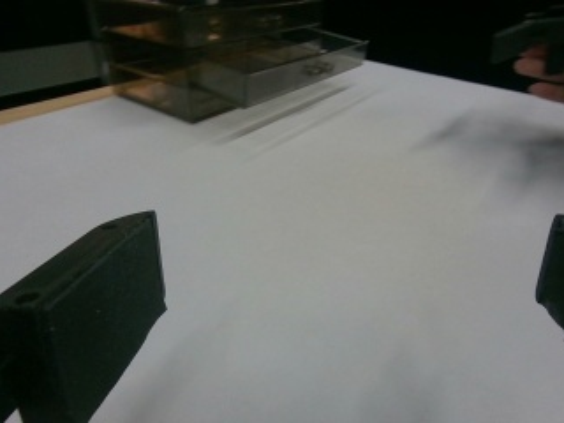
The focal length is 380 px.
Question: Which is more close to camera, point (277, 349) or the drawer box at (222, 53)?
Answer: point (277, 349)

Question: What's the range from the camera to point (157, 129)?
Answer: ~0.381 m

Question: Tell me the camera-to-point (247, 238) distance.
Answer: ~0.245 m

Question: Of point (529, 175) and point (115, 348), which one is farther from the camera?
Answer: point (529, 175)

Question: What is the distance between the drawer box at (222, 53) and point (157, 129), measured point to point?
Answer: ~0.100 m

